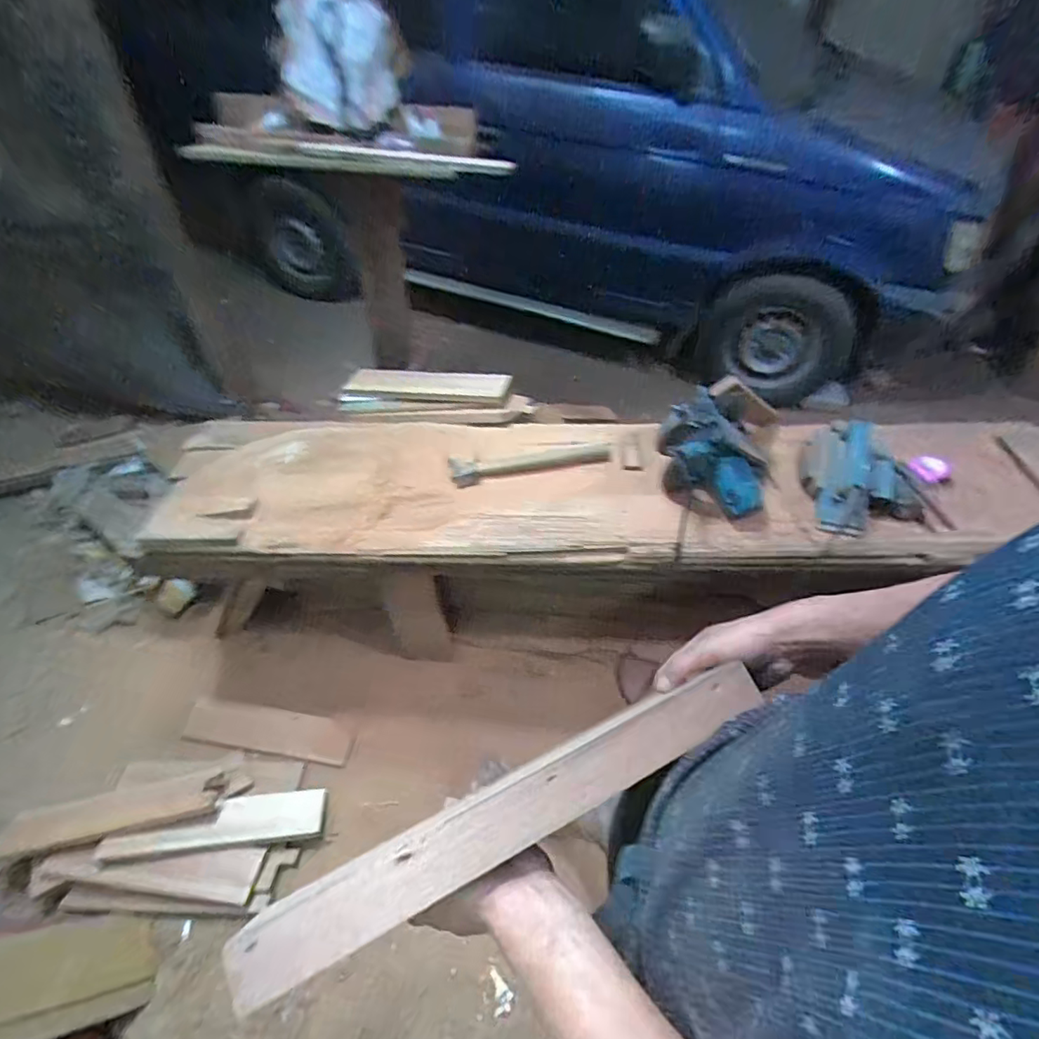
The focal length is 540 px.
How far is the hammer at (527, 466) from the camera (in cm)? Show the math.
Edge pixels: (449, 474), (612, 456)
Physical span parallel to the image plane: about 35.9 cm
Apparent span = sqrt((612 - 449)^2 + (474 - 456)^2) = 164 px
Depth = focal length * physical span / apparent span = 540 * 35.9 / 164 = 118.2 cm
